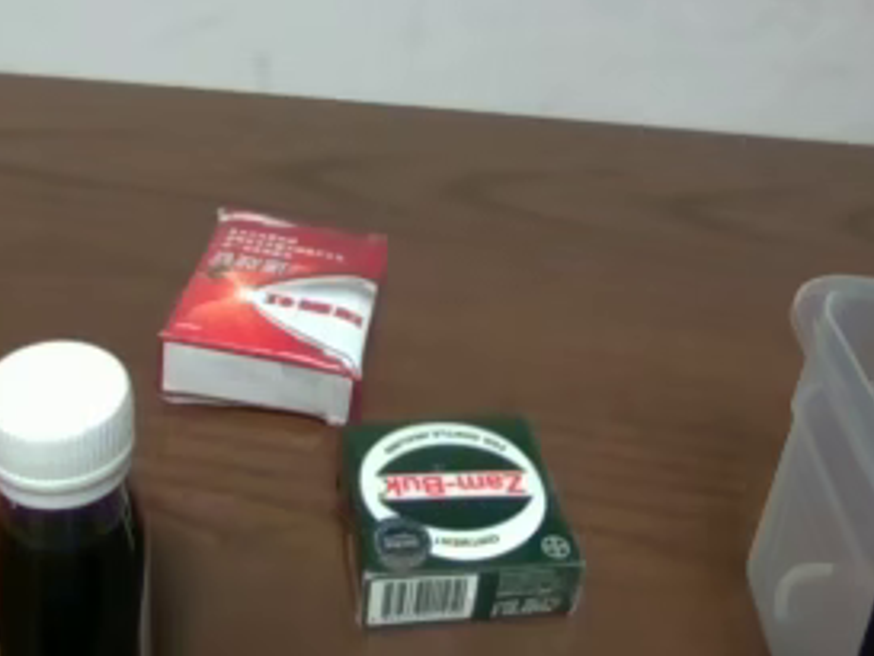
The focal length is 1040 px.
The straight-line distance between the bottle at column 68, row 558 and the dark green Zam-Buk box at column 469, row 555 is 12 centimeters.
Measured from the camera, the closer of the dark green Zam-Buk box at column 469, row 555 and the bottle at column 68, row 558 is the bottle.
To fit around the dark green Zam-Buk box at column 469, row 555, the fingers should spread 6 centimeters.
